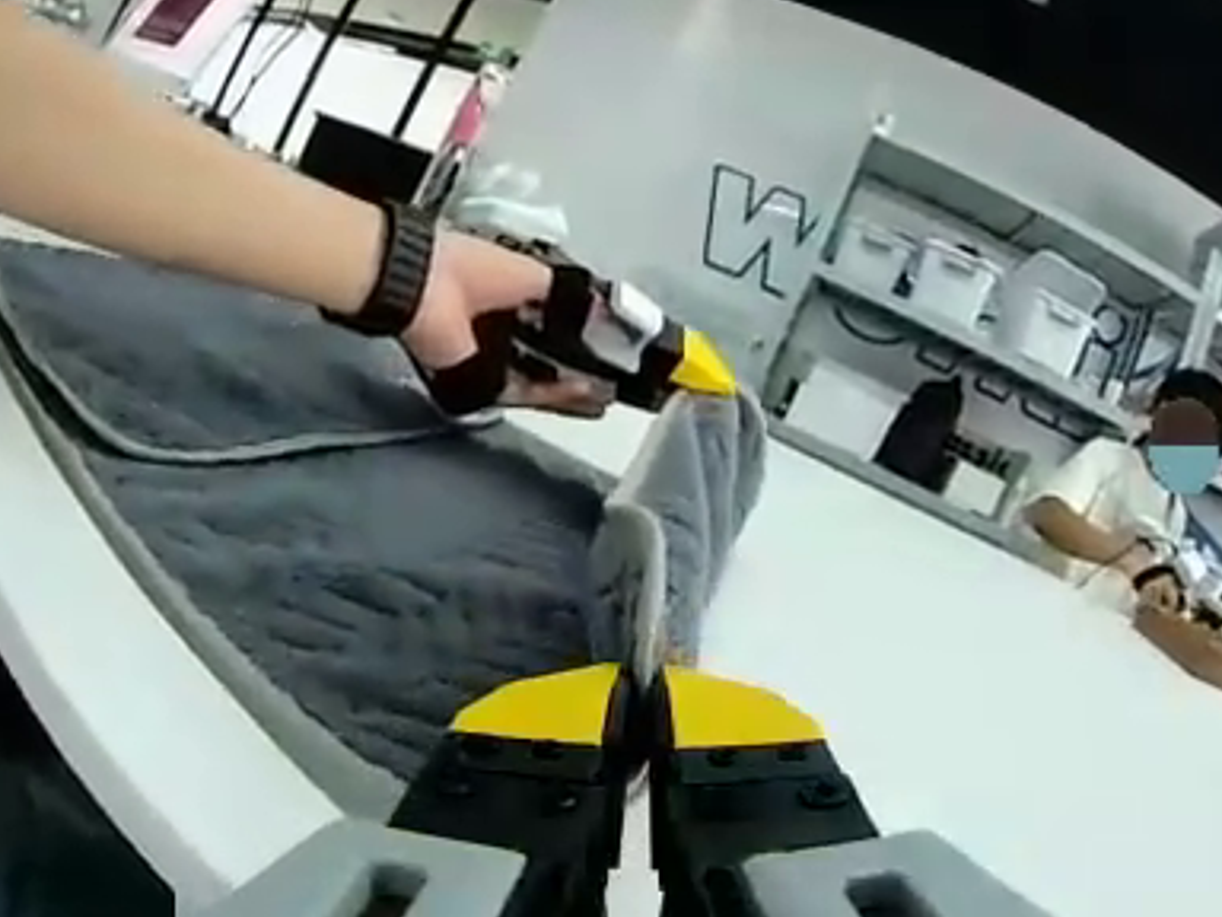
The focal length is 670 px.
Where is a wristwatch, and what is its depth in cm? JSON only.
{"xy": [396, 297], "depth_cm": 27.6}
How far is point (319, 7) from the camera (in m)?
4.241
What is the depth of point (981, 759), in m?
0.243
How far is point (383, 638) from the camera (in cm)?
17.2
